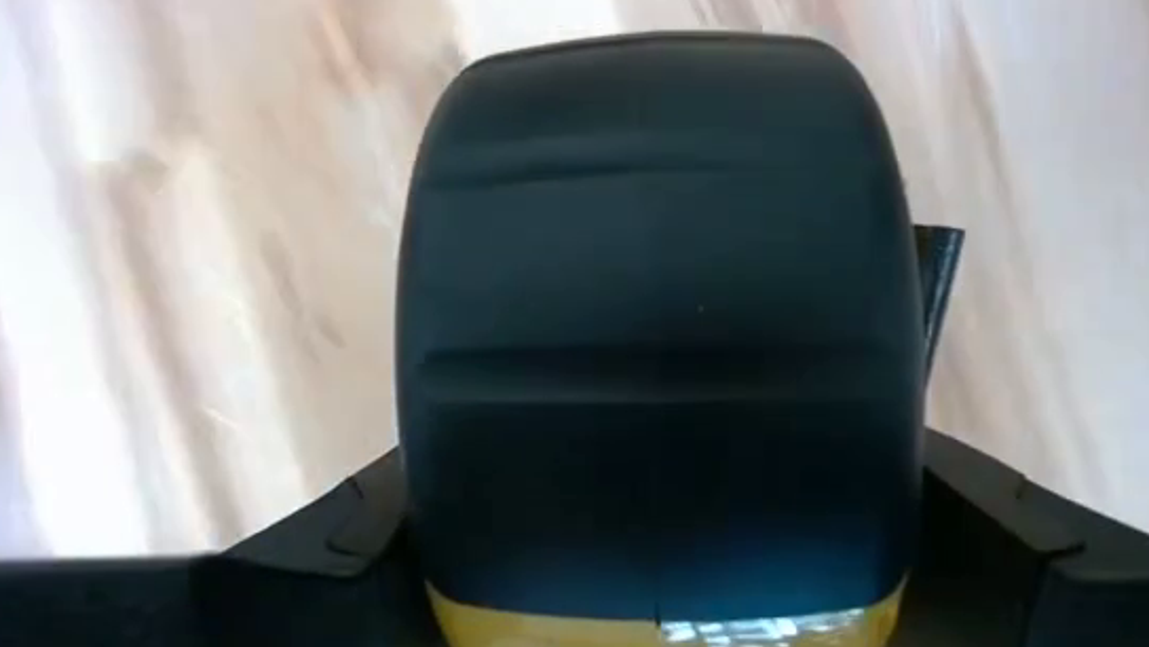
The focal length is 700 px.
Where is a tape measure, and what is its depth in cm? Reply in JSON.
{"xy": [655, 326], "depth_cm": 6.4}
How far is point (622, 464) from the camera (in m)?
0.06
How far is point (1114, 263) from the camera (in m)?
0.17
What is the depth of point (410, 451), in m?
0.07
